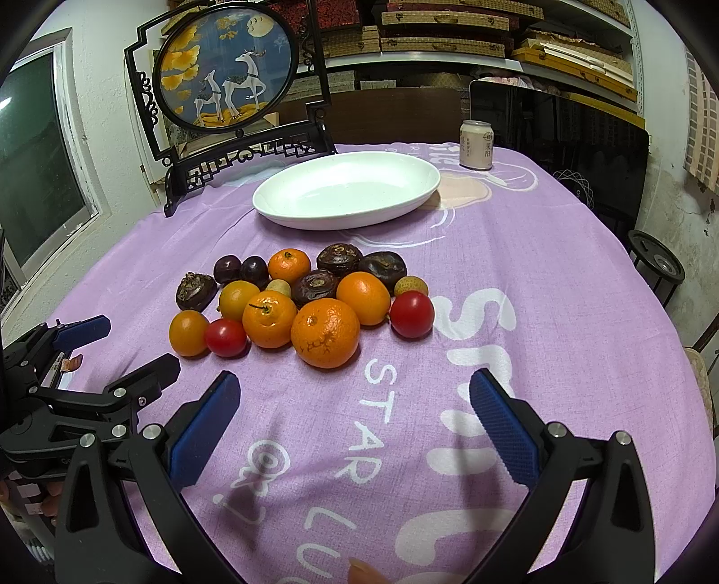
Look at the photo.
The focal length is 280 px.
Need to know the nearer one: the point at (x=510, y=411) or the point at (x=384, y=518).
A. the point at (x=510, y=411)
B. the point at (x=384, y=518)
A. the point at (x=510, y=411)

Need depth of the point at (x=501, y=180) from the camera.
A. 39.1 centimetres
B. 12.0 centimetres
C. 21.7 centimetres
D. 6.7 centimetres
A. 39.1 centimetres

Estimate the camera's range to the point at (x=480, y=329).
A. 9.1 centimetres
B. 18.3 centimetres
B. 18.3 centimetres

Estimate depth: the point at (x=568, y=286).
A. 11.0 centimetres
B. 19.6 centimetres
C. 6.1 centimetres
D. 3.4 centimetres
B. 19.6 centimetres

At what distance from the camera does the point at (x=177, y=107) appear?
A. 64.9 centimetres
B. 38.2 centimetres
B. 38.2 centimetres

